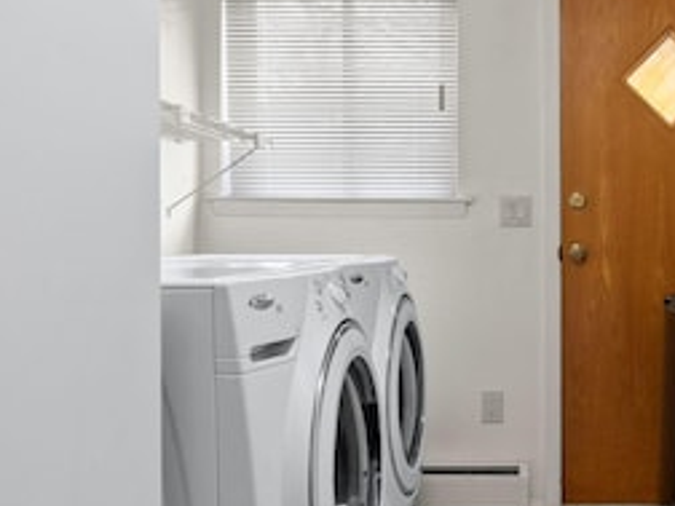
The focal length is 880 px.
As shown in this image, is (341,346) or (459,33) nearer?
(341,346)

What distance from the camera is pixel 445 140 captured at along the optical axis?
10.9 ft

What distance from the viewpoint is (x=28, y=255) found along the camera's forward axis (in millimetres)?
679

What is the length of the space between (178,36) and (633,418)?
2.15 metres

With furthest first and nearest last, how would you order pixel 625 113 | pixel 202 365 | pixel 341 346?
pixel 625 113, pixel 341 346, pixel 202 365

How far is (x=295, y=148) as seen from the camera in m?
3.44

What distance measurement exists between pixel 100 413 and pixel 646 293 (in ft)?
8.84

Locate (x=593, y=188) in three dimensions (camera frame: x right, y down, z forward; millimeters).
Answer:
(957, -241, 3165)

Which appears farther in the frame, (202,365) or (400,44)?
(400,44)

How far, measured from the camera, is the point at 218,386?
125cm

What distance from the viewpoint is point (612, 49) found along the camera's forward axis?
3.14 m

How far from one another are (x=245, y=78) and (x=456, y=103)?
2.70ft

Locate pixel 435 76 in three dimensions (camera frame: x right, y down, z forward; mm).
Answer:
(381, -669, 3323)

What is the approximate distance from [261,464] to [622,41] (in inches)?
96.4

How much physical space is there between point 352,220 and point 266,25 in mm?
818

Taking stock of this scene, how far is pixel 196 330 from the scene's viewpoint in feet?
4.09

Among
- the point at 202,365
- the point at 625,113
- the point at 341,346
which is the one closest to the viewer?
the point at 202,365

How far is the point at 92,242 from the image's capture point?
30.3 inches

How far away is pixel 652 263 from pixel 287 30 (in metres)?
1.64

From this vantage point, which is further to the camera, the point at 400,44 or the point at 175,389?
the point at 400,44

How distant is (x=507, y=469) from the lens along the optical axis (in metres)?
3.18

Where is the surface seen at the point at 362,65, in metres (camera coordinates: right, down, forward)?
(0.11, -0.71, 3.39)

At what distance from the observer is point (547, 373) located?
126 inches
